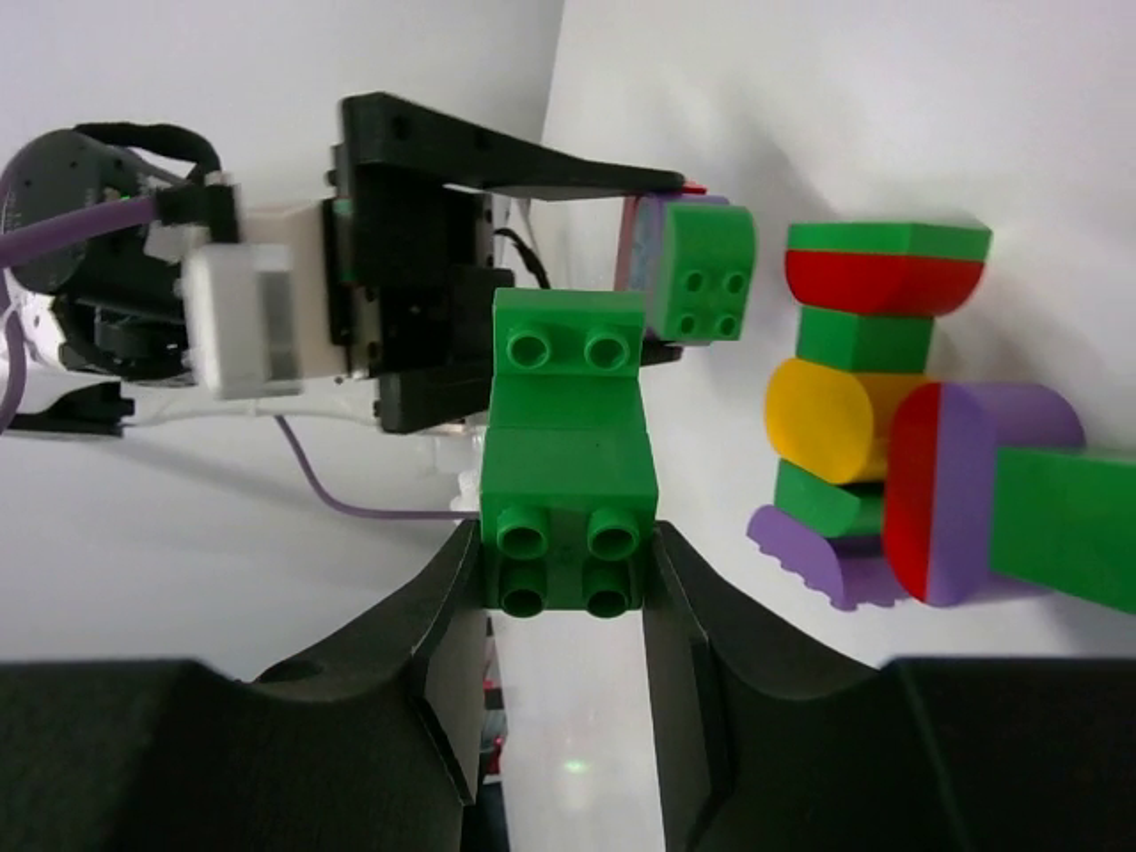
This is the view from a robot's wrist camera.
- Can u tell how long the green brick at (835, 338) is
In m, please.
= 0.043
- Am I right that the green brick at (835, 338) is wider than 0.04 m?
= No.
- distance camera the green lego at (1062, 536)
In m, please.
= 0.157
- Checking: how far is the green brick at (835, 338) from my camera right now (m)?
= 0.234
